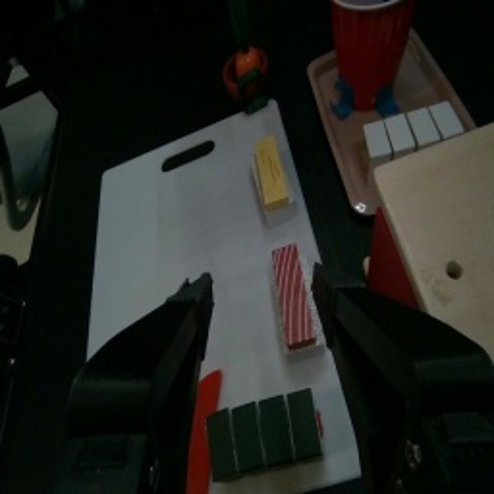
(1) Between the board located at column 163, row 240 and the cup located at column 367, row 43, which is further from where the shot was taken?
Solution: The board.
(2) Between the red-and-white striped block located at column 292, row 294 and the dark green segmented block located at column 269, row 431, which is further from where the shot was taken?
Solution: The red-and-white striped block.
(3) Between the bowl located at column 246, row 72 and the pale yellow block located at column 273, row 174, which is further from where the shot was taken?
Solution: The bowl.
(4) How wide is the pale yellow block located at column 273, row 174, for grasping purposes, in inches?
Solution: Roughly 1.1 inches.
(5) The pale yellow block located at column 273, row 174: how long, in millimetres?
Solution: Roughly 75 millimetres.
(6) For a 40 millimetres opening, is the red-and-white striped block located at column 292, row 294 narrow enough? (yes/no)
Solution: Yes.
